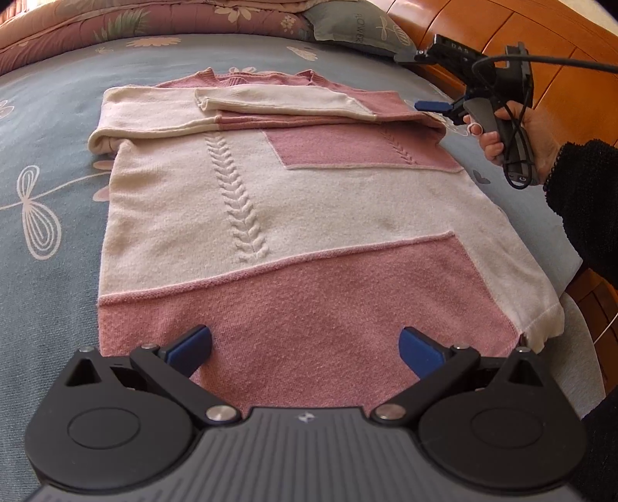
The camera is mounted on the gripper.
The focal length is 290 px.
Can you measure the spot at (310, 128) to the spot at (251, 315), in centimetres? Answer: 24.3 centimetres.
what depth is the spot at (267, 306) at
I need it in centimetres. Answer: 16.6 centimetres.
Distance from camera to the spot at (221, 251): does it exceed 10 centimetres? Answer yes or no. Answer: Yes.
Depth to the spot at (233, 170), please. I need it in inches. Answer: 9.1 inches.
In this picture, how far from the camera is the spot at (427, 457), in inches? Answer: 1.7 inches.
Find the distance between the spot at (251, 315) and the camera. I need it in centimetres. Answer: 16.0 centimetres.
